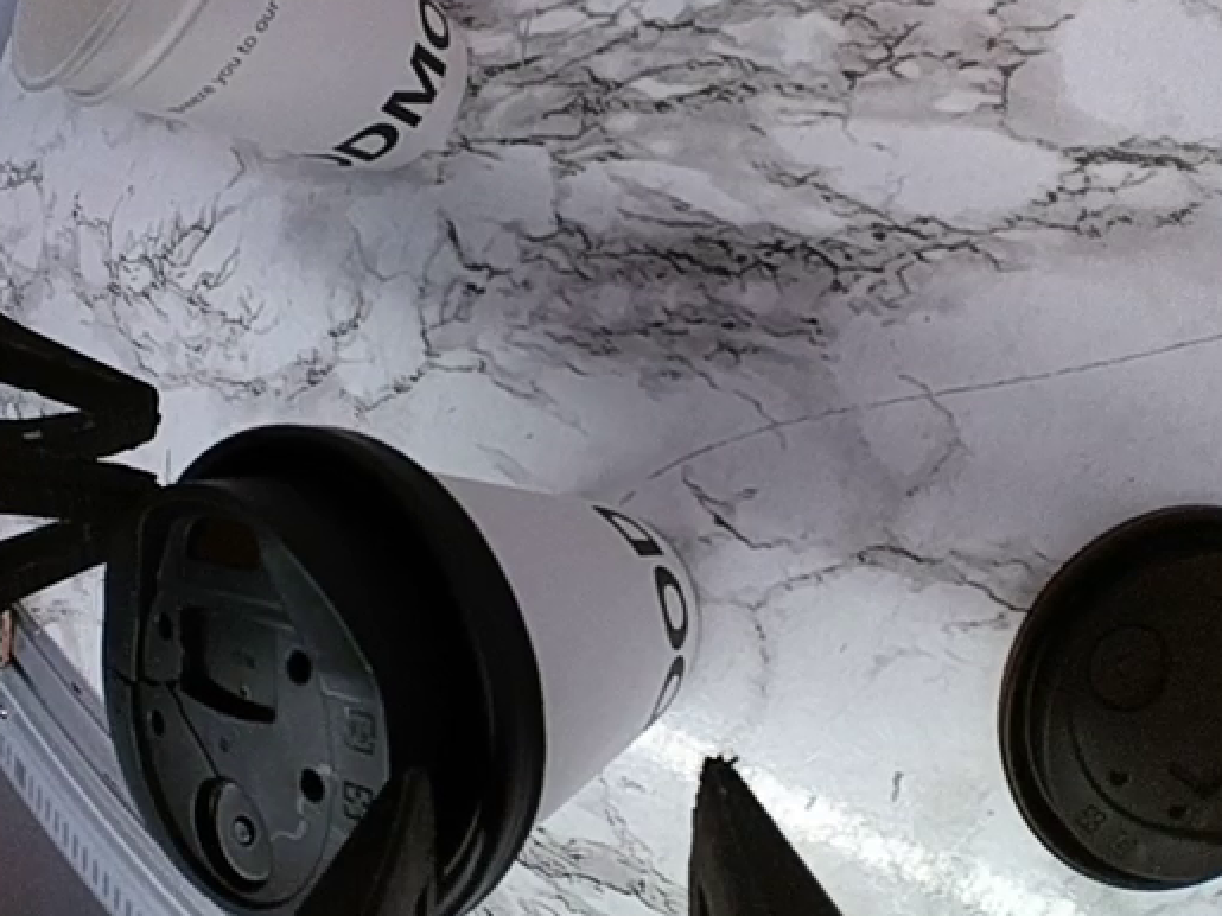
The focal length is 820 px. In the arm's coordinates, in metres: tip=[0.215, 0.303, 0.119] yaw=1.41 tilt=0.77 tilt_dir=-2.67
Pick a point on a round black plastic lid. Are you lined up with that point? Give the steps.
Round black plastic lid: at (1166, 710)
Spot straight below the gripper: (780, 659)
Gap right in the image ≈ 0.091 m
Gap up in the image ≈ -0.011 m
Image right, in the arm's axes = (cos(yaw), sin(yaw)) = (cos(1.41), sin(1.41)) = (0.160, 0.987)
Image up, in the arm's axes = (-sin(yaw), cos(yaw)) = (-0.987, 0.160)
Move = gap right × image right + gap up × image up = 0.091 × (0.160, 0.987) + (-0.011) × (-0.987, 0.160) = (0.025, 0.088) m
New position = tip + move = (0.215, 0.303) + (0.025, 0.088) = (0.240, 0.391) m
Distance to move = √(0.025² + 0.088²) = 0.091 m
Lined up (within 0.02 m)? 0.091 ≥ 0.02, so no
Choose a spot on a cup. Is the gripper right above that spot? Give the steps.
Cup: at (231, 8)
Spot straight below the gripper: (780, 659)
Gap right in the image ≈ -0.092 m
Gap up in the image ≈ 0.152 m
Image right, in the arm's axes = (cos(yaw), sin(yaw)) = (cos(1.41), sin(1.41)) = (0.160, 0.987)
Image up, in the arm's axes = (-sin(yaw), cos(yaw)) = (-0.987, 0.160)
Move = gap right × image right + gap up × image up = -0.092 × (0.160, 0.987) + 0.152 × (-0.987, 0.160) = (-0.165, -0.066) m
New position = tip + move = (0.215, 0.303) + (-0.165, -0.066) = (0.050, 0.237) m
Distance to move = √((-0.165)² + (-0.066)²) = 0.178 m
Lined up (within 0.02 m)? 0.178 ≥ 0.02, so no
